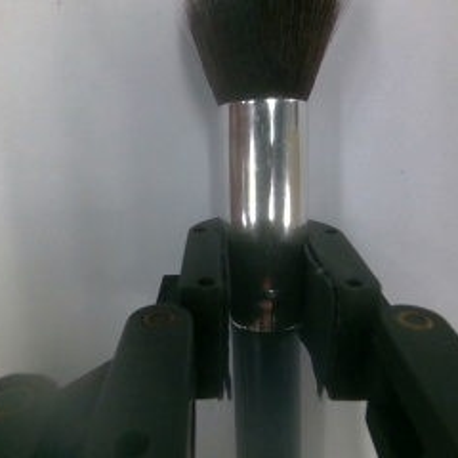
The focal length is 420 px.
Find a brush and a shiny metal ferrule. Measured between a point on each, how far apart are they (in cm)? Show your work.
Brush: pixel (260, 37), depth ≈ 7.3 cm
Shiny metal ferrule: pixel (266, 119), depth ≈ 7.5 cm
Gap in the image plane ≈ 1.4 cm
Depth gap = 7.5 - 7.3 = 0.2 cm
Total distance = sqrt(gap in the image plane^2 + depth gap^2) = sqrt(1.4^2 + 0.2^2) = 1.4 cm
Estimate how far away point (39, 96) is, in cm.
10.7
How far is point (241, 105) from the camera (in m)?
0.076
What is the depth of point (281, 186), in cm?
7.8
